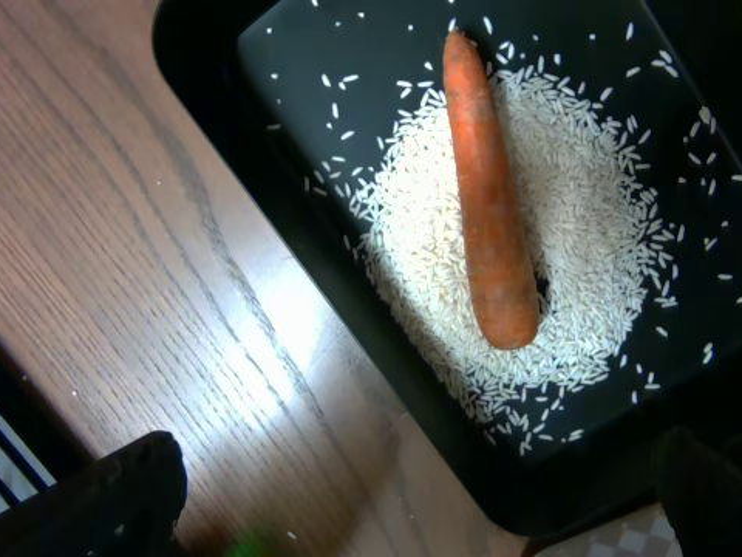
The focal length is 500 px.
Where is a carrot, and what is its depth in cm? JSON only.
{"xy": [498, 262], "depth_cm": 20.9}
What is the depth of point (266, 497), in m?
0.275
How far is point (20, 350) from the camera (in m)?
0.270
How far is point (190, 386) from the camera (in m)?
0.264
